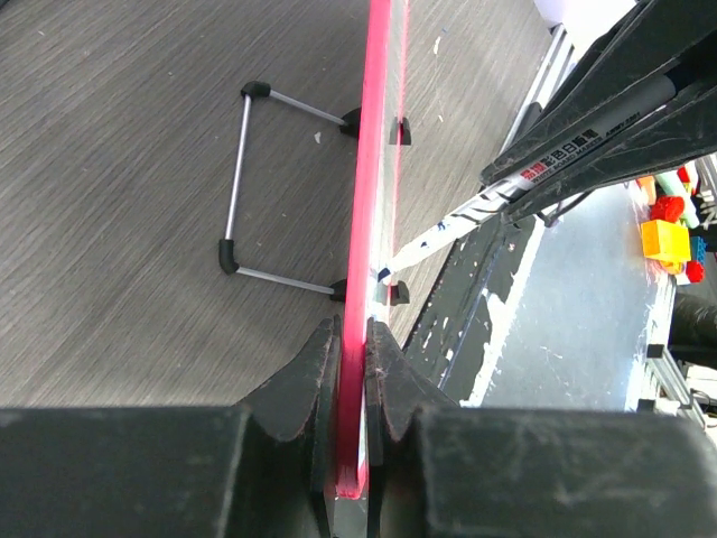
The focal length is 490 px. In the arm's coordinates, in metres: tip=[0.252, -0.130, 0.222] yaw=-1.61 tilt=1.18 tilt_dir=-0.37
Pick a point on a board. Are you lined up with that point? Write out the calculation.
Board: pixel (384, 72)
Spot straight below the gripper: (144, 347)
Error right in the picture ≈ -0.008 m (measured in the arm's xy plane; from this camera angle, the point appears right of the landing spot)
Error up in the picture ≈ 0.072 m
Picture right, in the arm's axes = (cos(yaw), sin(yaw)) = (cos(-1.61), sin(-1.61)) = (-0.039, -0.999)
Picture up, in the arm's axes = (-sin(yaw), cos(yaw)) = (0.999, -0.039)
Move = error right * picture right + error up * picture up = -0.008 * (-0.039, -0.999) + 0.072 * (0.999, -0.039) = (0.072, 0.005) m
Goal = tip + move = (0.252, -0.130) + (0.072, 0.005) = (0.324, -0.125) m
Distance to move = sqrt(0.072^2 + 0.005^2) = 0.072 m
Lined up (within 0.02 m)? 0.072 >= 0.02, so no
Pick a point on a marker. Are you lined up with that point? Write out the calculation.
Marker: pixel (658, 90)
Spot straight below the gripper: (144, 347)
Error right in the picture ≈ 0.069 m
Error up in the picture ≈ 0.076 m
Picture right, in the arm's axes = (cos(yaw), sin(yaw)) = (cos(-1.61), sin(-1.61)) = (-0.039, -0.999)
Picture up, in the arm's axes = (-sin(yaw), cos(yaw)) = (0.999, -0.039)
Move = error right * picture right + error up * picture up = 0.069 * (-0.039, -0.999) + 0.076 * (0.999, -0.039) = (0.073, -0.072) m
Goal = tip + move = (0.252, -0.130) + (0.073, -0.072) = (0.325, -0.202) m
Distance to move = sqrt(0.073^2 + (-0.072)^2) = 0.103 m
Lined up (within 0.02 m)? 0.103 >= 0.02, so no
